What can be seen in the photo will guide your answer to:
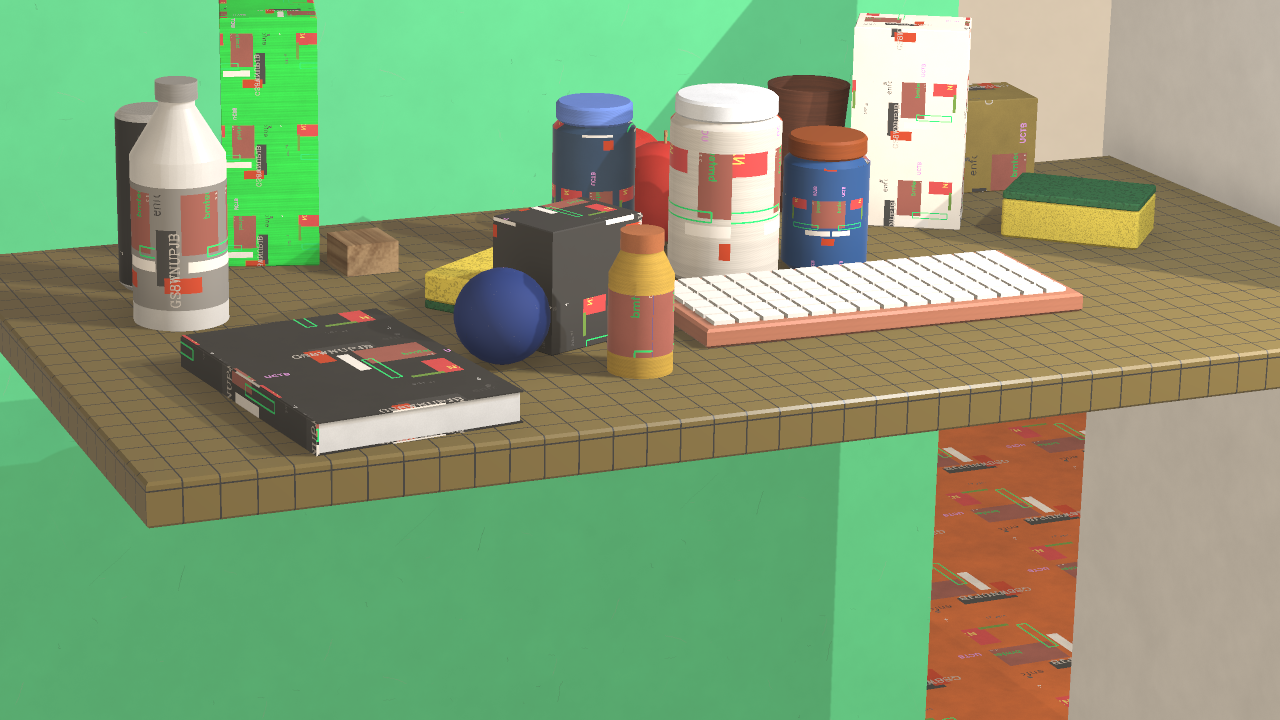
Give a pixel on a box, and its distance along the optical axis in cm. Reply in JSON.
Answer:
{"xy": [270, 131], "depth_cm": 245.6}

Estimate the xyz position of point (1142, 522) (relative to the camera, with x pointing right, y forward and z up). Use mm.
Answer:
(446, 2900, -144)

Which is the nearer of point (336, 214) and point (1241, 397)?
point (1241, 397)

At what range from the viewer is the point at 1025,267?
8.066 feet

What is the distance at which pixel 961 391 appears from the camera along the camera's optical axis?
222.5 centimetres

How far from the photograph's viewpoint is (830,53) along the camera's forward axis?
122.47 inches

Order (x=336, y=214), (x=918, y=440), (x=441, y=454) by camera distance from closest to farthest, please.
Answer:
1. (x=441, y=454)
2. (x=336, y=214)
3. (x=918, y=440)

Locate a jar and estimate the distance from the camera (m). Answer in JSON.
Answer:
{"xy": [724, 180], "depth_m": 2.421}

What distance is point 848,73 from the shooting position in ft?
10.252

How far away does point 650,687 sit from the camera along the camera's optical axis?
322.5cm

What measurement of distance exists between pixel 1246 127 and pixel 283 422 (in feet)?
3.166

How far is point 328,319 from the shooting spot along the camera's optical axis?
2.274m

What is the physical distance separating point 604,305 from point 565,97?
0.861 feet

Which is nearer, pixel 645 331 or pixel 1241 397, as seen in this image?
pixel 645 331

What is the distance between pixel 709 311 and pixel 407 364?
0.846ft

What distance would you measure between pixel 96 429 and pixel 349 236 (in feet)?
1.377

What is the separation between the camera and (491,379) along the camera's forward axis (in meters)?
2.147

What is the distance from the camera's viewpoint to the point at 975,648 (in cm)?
401.2

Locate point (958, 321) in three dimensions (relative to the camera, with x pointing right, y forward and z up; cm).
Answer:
(23.1, 237.0, 2.8)
